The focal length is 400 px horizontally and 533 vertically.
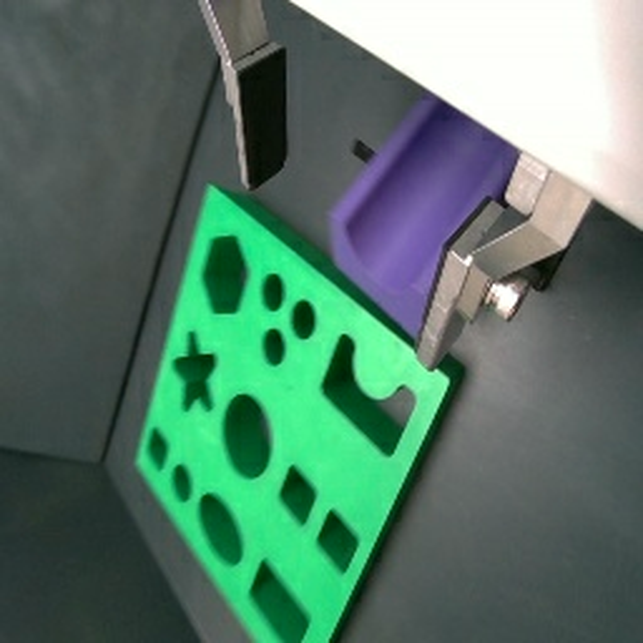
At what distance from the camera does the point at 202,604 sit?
42.8 cm

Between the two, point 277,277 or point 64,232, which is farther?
point 64,232

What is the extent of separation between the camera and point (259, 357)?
31.2 centimetres

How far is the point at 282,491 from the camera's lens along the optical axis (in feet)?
1.01

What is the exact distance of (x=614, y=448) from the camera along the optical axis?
235 mm

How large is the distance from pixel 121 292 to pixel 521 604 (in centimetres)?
43.4

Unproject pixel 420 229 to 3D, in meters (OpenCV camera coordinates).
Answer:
(0.055, -0.036, 0.201)

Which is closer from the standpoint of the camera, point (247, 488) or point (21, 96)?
point (247, 488)

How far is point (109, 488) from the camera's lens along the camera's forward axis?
50.1 centimetres

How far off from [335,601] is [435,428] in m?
0.12

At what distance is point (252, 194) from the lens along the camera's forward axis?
14.70 inches

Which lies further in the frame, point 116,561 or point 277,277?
point 116,561

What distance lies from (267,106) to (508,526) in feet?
0.83

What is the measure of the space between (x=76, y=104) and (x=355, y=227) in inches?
12.73

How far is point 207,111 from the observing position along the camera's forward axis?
399 mm

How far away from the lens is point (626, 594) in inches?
9.25

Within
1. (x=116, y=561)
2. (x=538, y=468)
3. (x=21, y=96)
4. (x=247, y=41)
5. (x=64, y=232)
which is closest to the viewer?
(x=247, y=41)

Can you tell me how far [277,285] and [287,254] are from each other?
1.41 inches

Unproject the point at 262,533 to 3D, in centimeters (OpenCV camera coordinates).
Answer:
(-4.2, 12.7, 31.7)

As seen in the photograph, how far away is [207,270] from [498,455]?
25.5 centimetres

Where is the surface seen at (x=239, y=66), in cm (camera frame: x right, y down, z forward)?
(-2.8, -7.3, 14.7)

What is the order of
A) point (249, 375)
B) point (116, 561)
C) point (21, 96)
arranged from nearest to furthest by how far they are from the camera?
point (249, 375)
point (21, 96)
point (116, 561)

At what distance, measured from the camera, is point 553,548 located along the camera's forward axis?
0.25 meters
